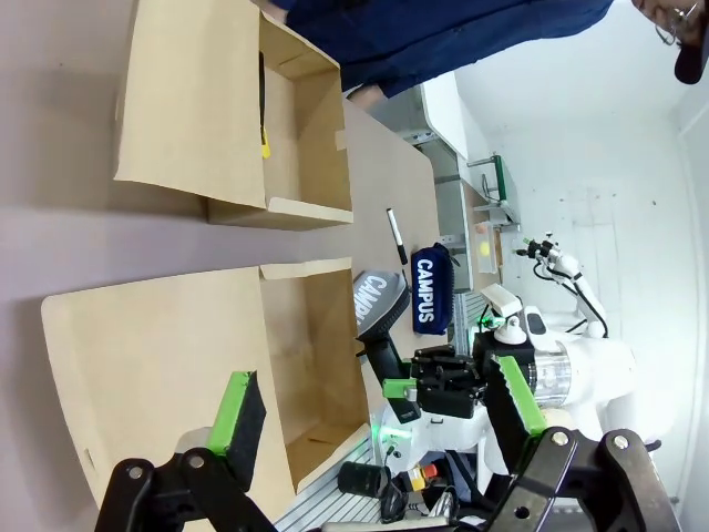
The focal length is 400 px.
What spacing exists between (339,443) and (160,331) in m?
0.296

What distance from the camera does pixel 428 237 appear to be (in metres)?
1.074

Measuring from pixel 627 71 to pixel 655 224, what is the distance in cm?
127.5

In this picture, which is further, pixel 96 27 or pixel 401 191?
pixel 401 191

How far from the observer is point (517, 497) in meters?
0.073

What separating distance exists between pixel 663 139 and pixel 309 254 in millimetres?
3520

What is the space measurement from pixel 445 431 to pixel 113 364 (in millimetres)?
888

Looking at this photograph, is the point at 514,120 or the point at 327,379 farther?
the point at 514,120

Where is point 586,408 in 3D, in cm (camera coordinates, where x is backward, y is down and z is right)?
(-43.1, 17.3, 29.4)

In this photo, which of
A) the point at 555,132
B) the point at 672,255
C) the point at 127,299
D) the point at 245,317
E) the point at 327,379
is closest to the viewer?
the point at 127,299

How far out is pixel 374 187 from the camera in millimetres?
815

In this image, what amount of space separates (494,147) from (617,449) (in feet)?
12.232

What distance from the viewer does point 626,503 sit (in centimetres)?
6.8

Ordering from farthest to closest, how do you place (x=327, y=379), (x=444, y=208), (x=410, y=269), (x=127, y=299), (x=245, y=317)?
(x=444, y=208), (x=410, y=269), (x=327, y=379), (x=245, y=317), (x=127, y=299)

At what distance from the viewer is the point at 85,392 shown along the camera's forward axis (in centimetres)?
22.4

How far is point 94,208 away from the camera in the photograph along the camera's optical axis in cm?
30.1

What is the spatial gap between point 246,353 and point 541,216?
11.081 ft

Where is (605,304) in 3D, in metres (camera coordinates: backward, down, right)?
(-2.898, 0.269, 2.092)

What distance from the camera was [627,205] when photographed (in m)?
2.785

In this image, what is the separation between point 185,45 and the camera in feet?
0.888

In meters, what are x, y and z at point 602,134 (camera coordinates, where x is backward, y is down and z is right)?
(-2.870, -1.183, 2.134)

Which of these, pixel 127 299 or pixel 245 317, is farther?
pixel 245 317

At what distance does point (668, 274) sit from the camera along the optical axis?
259.8 centimetres
